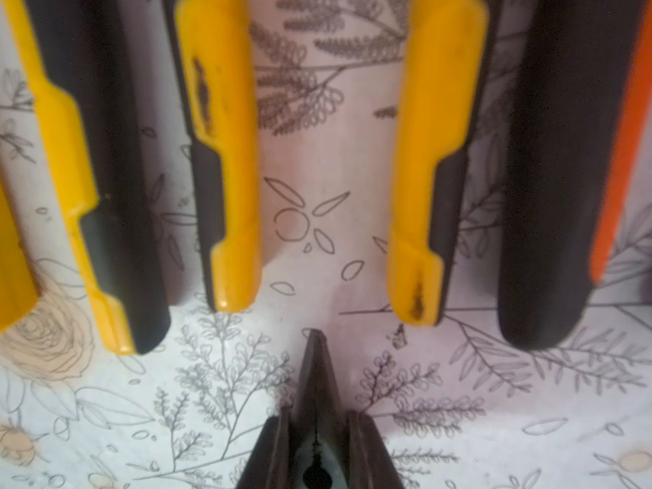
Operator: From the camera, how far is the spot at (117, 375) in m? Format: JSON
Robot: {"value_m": 0.10}
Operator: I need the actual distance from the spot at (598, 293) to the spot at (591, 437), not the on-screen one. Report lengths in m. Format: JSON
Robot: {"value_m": 0.04}
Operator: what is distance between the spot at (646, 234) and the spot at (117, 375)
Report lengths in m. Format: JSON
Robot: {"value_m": 0.14}
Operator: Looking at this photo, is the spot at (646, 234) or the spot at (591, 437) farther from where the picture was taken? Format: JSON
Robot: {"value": "spot at (591, 437)"}
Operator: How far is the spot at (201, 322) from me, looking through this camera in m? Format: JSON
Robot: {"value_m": 0.09}
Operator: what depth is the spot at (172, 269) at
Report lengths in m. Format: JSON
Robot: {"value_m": 0.08}
